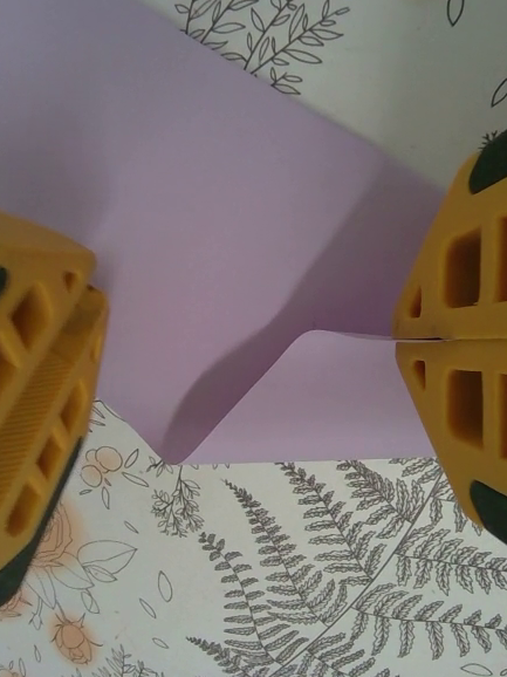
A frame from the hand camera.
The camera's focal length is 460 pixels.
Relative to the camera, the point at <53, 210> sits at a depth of 128 mm.
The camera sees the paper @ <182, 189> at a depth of 117 mm.
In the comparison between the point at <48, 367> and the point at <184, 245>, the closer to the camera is the point at <48, 367>.
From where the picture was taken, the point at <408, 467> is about 122 mm away.
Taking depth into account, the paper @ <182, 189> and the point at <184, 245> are 14 mm apart.
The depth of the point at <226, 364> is 127 mm.
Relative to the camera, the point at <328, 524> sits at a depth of 133 mm.
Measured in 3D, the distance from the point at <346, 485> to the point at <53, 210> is 112 mm.
